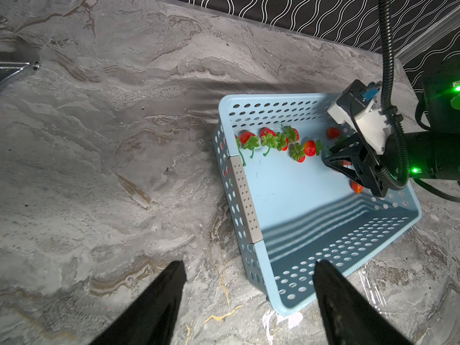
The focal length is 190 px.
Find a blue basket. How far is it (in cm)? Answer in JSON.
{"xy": [302, 219], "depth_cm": 30.9}
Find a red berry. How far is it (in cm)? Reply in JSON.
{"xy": [310, 151], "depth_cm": 34.4}
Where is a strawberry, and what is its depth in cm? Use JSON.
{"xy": [333, 132], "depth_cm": 38.8}
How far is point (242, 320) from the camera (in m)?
0.230
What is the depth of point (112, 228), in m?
0.205
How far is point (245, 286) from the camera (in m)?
0.243
